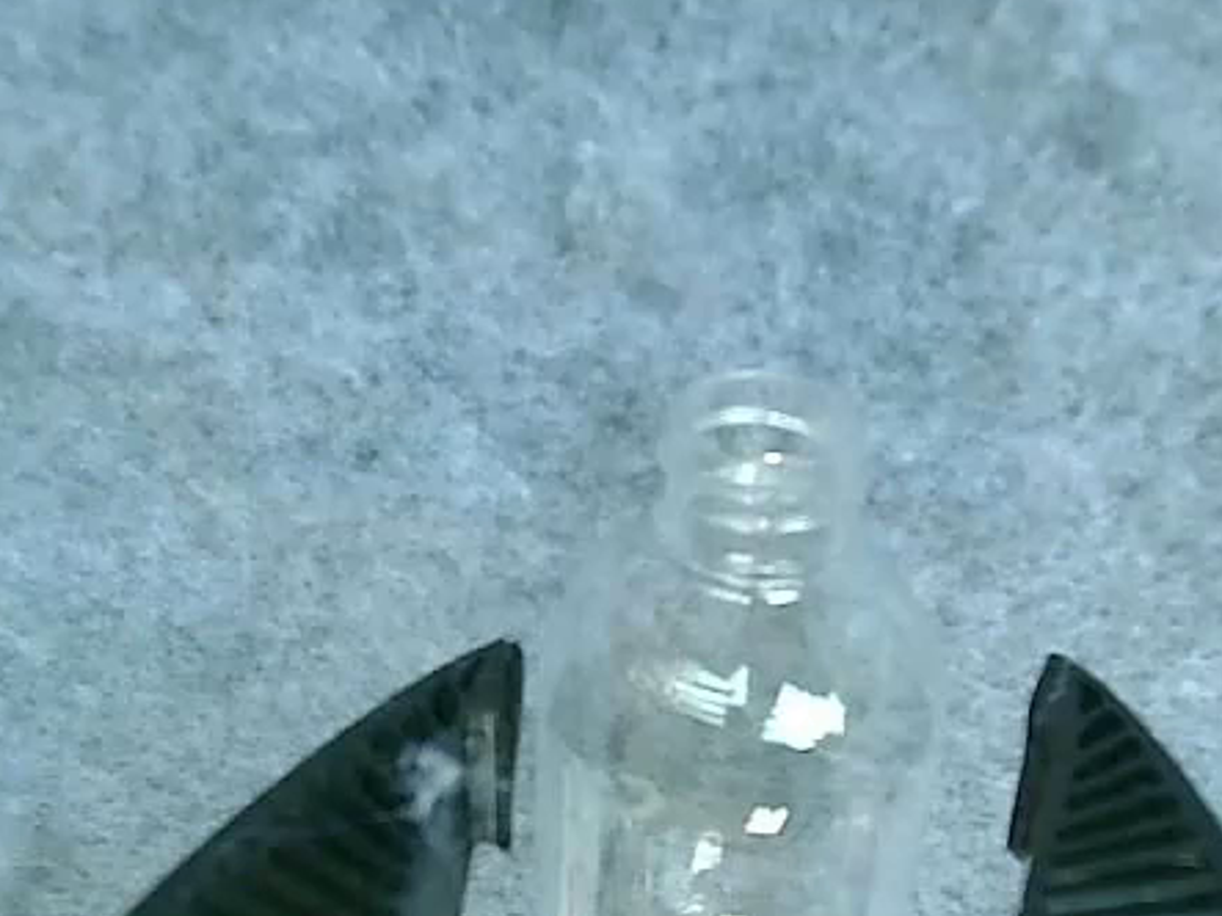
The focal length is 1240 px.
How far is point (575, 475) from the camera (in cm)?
14.0
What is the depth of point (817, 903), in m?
0.153
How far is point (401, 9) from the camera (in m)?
0.117
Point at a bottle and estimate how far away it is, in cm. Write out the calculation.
Location: (735, 738)
Edge pixels: (539, 742), (930, 742)
Span in the image = 930 − 539 = 391 px
Physical span ≈ 4.7 cm
Distance from the camera = focal length × physical span / span in the image = 1240 × 4.7 / 391 = 14.9 cm
